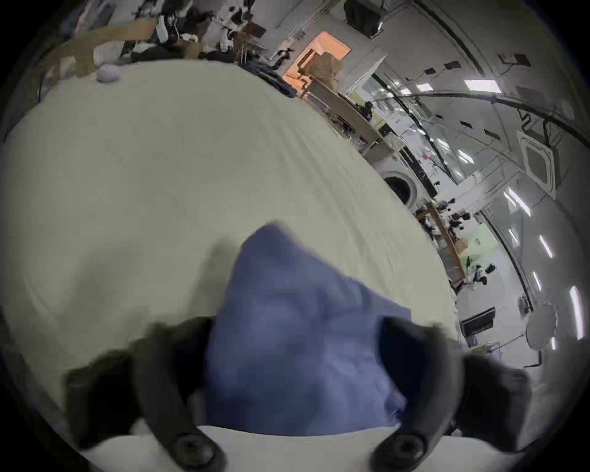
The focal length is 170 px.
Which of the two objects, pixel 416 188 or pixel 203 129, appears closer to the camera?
pixel 203 129

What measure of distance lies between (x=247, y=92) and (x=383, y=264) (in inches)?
18.30

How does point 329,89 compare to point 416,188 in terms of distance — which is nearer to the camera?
point 329,89

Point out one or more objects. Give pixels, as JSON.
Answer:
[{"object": "shirt", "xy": [297, 336]}]

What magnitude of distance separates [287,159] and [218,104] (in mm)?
150

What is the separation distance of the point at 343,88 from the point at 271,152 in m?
6.177

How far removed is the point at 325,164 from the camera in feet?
1.084

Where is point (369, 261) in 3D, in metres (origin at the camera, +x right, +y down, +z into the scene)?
(0.111, 0.038, 0.247)

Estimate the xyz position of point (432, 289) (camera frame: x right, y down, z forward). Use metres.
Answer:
(0.477, 0.185, 0.468)

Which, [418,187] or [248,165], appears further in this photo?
[418,187]

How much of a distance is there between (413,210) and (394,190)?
29.0 centimetres

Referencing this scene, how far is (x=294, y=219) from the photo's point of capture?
186mm

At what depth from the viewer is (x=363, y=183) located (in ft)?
1.500

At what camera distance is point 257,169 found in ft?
0.617

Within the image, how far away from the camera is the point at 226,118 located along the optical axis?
0.202 meters

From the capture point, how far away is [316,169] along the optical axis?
0.288 meters

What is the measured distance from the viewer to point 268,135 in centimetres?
24.9

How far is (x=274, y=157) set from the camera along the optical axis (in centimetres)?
22.4
